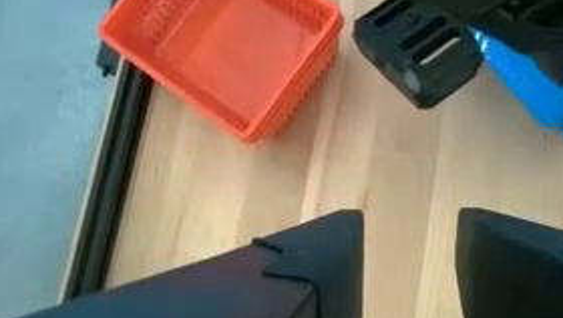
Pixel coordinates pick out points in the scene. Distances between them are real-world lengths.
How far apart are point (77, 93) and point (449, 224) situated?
126.8 cm

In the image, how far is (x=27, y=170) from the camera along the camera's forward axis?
1.54m

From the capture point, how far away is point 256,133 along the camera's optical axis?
45.4 centimetres

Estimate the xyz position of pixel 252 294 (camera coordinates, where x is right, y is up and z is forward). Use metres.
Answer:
(-0.003, -0.013, 0.065)

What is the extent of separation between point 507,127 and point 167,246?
0.897 feet

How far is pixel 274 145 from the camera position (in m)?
0.51

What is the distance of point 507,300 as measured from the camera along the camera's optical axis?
0.08m

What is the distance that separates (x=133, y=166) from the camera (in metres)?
0.54

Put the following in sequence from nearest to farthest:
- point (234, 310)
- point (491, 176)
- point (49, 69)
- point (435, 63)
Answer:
point (234, 310)
point (435, 63)
point (491, 176)
point (49, 69)

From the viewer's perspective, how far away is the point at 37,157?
154.3 centimetres

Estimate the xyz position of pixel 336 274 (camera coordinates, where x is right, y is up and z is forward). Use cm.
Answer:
(0.7, -1.4, 8.0)

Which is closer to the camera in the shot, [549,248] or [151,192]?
[549,248]

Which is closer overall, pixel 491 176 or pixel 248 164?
pixel 491 176

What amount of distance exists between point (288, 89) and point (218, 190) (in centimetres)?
11.2

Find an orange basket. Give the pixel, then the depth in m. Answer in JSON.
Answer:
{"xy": [222, 27], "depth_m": 0.535}

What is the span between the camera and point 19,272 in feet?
4.83

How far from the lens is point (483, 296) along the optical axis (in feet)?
0.30

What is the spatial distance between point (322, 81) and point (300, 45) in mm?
33
